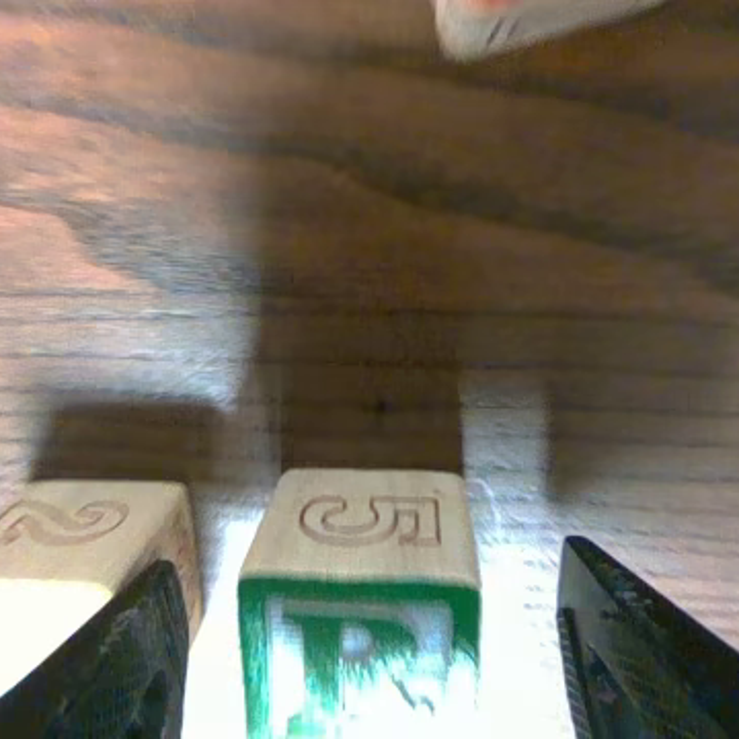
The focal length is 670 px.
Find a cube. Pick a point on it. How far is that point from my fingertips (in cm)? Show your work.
Where the fingertips would meet: at (351, 610), depth: about 9.5 cm
Cube: at (356, 594), depth: about 8.0 cm
Forward = object depth - fingertip depth = 8.0 - 9.5 = -1.5 cm
Right of the fingertips: about 0.1 cm
Down from the fingertips: about -0.7 cm
Distance = sqrt(forward^2 + right^2 + down^2) = sqrt((-1.5)^2 + 0.1^2 + (-0.7)^2) = 1.7 cm
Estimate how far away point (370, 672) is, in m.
0.083
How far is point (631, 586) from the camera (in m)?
0.076
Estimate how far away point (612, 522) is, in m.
0.107
